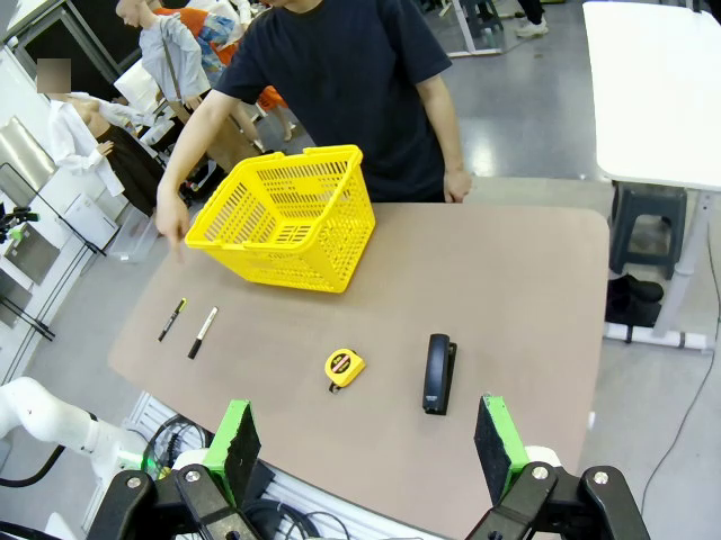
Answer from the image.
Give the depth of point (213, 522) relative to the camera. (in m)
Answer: 0.08 metres.
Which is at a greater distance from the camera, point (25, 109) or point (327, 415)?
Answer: Point (25, 109) is further away.
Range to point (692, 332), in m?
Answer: Somewhere near 1.21 metres.
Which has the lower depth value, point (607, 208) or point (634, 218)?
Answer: Point (634, 218) is nearer.
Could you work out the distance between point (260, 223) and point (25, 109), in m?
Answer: Around 3.67 metres, point to point.
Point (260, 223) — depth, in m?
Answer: 0.96 metres or so.
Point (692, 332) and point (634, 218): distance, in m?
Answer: roughly 0.51 metres
